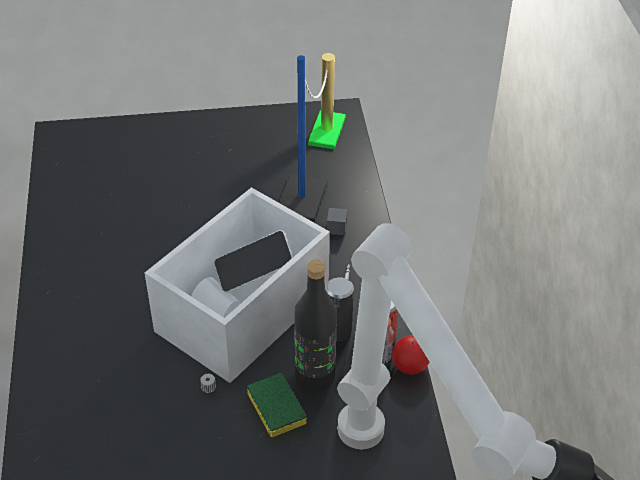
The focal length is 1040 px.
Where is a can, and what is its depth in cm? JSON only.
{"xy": [344, 305], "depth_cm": 195.9}
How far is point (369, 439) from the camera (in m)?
1.84
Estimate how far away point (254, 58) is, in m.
4.23
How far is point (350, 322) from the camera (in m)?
2.01
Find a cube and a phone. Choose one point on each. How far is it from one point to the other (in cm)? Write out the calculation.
Cube: pixel (337, 221), depth ≈ 221.5 cm
Phone: pixel (253, 261), depth ≈ 202.4 cm
Offset in the image plane ≈ 18.5 cm
Depth offset = 221.5 - 202.4 = 19.1 cm
Straight-line distance = √(offset in the image plane² + depth offset²) = √(18.5² + 19.1²) = 26.6 cm
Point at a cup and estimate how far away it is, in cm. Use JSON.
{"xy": [215, 297], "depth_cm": 202.3}
